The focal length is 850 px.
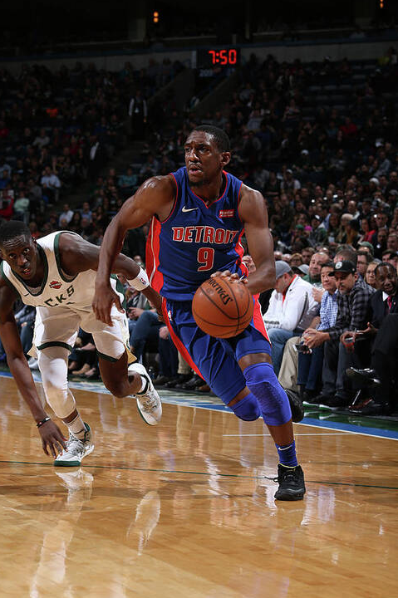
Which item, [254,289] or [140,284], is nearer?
[254,289]

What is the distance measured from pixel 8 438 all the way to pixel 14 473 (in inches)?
46.2

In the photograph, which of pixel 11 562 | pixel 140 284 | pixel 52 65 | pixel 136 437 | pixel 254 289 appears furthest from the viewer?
pixel 52 65

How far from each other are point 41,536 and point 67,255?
1.88 metres

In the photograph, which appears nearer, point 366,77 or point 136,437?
point 136,437

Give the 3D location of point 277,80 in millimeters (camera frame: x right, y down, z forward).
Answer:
(1874, -5233, 20376)

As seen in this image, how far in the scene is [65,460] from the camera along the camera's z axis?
5049 mm

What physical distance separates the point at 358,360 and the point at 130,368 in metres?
2.63

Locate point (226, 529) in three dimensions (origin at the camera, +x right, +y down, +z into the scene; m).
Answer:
(0.12, 0.98, 3.63)

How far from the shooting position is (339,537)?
3495 millimetres

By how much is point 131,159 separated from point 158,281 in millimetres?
17495

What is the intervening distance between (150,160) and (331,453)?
48.3ft

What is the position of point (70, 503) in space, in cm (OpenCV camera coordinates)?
(-62, 98, 410)

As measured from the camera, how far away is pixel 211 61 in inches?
893

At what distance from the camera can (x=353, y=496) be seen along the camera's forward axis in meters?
4.30

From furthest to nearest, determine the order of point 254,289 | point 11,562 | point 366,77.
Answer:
point 366,77, point 254,289, point 11,562

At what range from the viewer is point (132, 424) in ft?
22.4

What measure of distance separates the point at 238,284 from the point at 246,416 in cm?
90

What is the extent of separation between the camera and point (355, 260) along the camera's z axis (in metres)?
7.89

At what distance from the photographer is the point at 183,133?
20.0 m

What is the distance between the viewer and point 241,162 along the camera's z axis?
17117 mm

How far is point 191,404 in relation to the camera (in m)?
8.27
